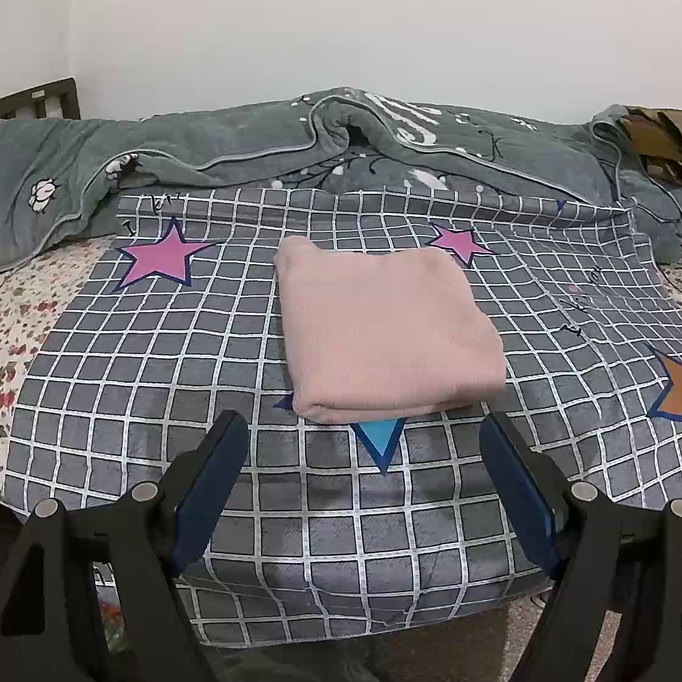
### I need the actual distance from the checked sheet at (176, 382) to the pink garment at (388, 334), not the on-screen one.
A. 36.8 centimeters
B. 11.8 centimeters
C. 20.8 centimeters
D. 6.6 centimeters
C

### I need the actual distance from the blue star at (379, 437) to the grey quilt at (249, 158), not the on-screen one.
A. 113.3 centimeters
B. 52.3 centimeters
B

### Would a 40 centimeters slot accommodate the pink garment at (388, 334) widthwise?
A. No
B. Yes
B

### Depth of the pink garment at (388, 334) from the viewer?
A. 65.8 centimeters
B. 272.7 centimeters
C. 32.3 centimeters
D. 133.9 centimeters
C

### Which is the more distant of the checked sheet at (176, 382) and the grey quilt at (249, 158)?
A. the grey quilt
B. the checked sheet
A

